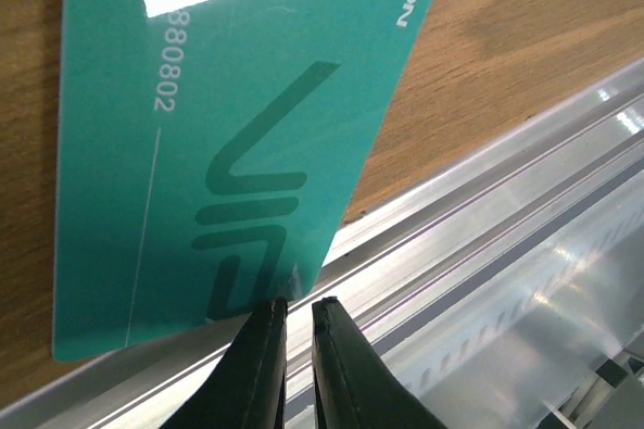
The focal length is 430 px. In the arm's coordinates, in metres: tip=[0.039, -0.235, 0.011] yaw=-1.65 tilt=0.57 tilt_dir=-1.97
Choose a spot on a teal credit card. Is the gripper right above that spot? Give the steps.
Teal credit card: pixel (239, 38)
Going straight down, the gripper lands at: (287, 310)
Error right in the picture ~ -0.006 m
Error up in the picture ~ 0.065 m
Picture right, in the arm's axes = (cos(yaw), sin(yaw)) = (cos(-1.65), sin(-1.65)) = (-0.079, -0.997)
Picture up, in the arm's axes = (-sin(yaw), cos(yaw)) = (0.997, -0.079)
Move = error right * picture right + error up * picture up = -0.006 * (-0.079, -0.997) + 0.065 * (0.997, -0.079) = (0.065, 0.001) m
New position = tip + move = (0.039, -0.235) + (0.065, 0.001) = (0.104, -0.234) m
Distance to move = sqrt(0.065**2 + 0.001**2) = 0.065 m
Lined up (within 0.02 m)? 0.065 >= 0.02, so no
